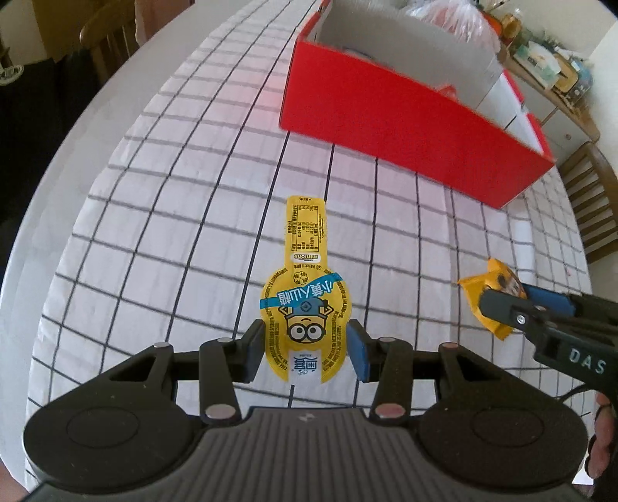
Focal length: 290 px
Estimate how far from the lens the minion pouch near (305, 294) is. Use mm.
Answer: Approximately 153 millimeters.
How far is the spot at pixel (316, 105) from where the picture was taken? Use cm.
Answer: Maybe 22.9 centimeters.
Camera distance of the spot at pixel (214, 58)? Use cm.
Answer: That's 30.4 centimeters.
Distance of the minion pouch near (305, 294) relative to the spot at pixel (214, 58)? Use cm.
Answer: Estimated: 34.2 centimeters.
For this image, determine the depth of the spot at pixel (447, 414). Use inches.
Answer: The depth is 2.1 inches.
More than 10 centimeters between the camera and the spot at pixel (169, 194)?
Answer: Yes
